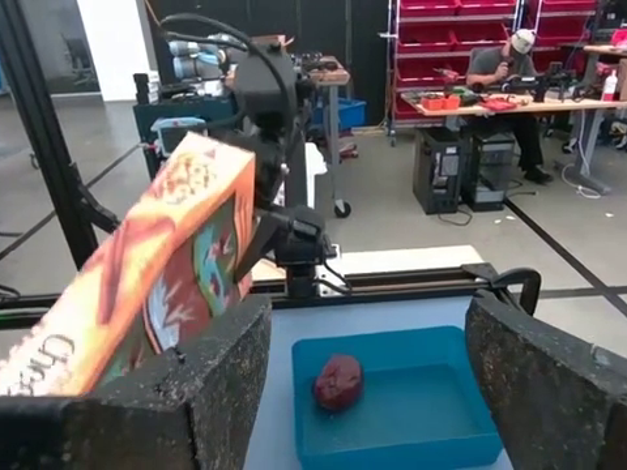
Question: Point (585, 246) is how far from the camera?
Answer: 248.5 cm.

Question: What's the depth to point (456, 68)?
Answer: 432.2 cm.

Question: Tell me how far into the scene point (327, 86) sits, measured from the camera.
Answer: 281.3 cm.

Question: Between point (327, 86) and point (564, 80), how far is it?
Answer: 170.6 cm.

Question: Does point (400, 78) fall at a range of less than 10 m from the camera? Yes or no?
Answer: Yes.

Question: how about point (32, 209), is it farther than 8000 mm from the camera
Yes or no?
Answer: No.

